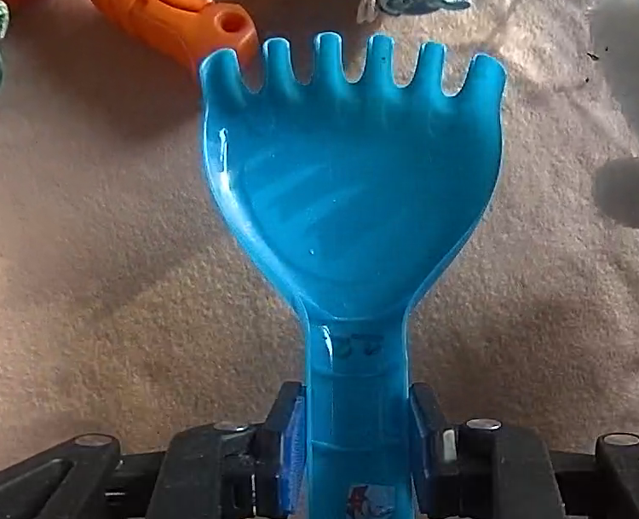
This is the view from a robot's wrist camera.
<question>Tell me the distance between the camera and the point at (575, 116). Give it in centimeters. Tell me briefly.</question>
<answer>The camera is 19.8 cm from the point at (575, 116).</answer>
<question>Where along the depth axis is the point at (43, 200), counting from the camera in centimeters? Tell me briefly.</question>
<answer>22.2 cm.</answer>
<question>Check whether the distance from the camera to the point at (399, 470) exceeds 8 cm.</question>
<answer>Yes</answer>
